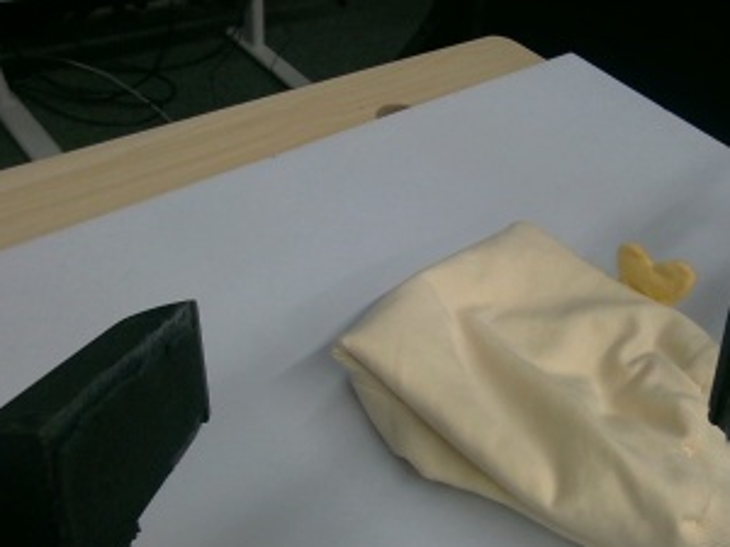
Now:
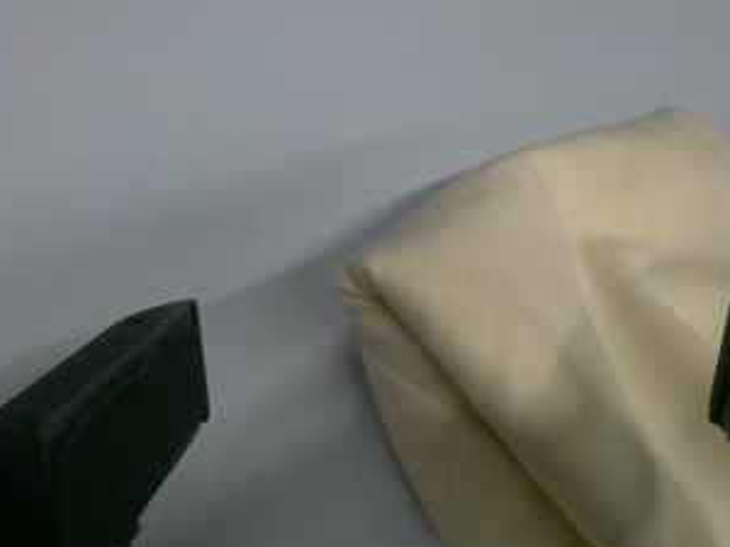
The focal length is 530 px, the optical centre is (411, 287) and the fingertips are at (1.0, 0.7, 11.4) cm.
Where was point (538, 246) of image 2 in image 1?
[424, 320]
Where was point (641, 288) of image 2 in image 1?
[486, 330]
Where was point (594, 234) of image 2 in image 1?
[464, 306]
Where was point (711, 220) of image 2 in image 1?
[532, 284]
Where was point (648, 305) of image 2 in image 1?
[490, 339]
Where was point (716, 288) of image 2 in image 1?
[530, 322]
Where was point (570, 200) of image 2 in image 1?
[448, 291]
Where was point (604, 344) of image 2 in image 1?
[461, 360]
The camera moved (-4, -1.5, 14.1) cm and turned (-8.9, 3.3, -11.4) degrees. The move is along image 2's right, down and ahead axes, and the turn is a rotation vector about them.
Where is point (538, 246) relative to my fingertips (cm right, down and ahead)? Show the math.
Match in image 1: (424, 320)
Lens distortion: small
Without the rotation = (424, 320) rotated by (8.9, -3.3, 11.4) degrees = (395, 237)
Parallax in x = 395 - 538 = -143 px
Pixels from centre = 395 - 411 = -16 px
Depth = (focal length · move right - pixels from centre · move ahead) / parallax = (530 · (-4) - (-16) · 14.1) / (-143) = (-2120 - (-225.6)) / (-143) = -1894.4 / (-143) = 13.2 cm
Right of the camera = (x - centre x) · depth / focal length = (538 - 411) · 13.2 / 530 = 3.2 cm
Down from the camera = (y - centre y) · depth / focal length = (246 - 287) · 13.2 / 530 = -1.0 cm
Offset = (right, down, depth) - fingertips = (3.2, -1.0, 13.2) - (1.0, 0.7, 11.4) = (2.2, -1.7, 1.8) cm
Between the fingers? no
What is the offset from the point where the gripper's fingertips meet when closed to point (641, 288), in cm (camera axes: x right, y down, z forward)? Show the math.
Match in image 1: (486, 330)
Lens distortion: small
Without the rotation = (486, 330) rotated by (8.9, -3.3, 11.4) degrees = (453, 259)
Parallax in x = 453 - 641 = -188 px
Pixels from centre = 453 - 411 = 42 px
Depth = (focal length · move right - pixels from centre · move ahead) / parallax = (530 · (-4) - 42 · 14.1) / (-188) = (-2120 - 592.2) / (-188) = -2712.2 / (-188) = 14.4 cm
Right of the camera = (x - centre x) · depth / focal length = (641 - 411) · 14.4 / 530 = 6.2 cm
Down from the camera = (y - centre y) · depth / focal length = (288 - 287) · 14.4 / 530 = 0.0 cm
Offset = (right, down, depth) - fingertips = (6.2, 0.0, 14.4) - (1.0, 0.7, 11.4) = (5.2, -0.7, 3.0) cm
Between the fingers? no
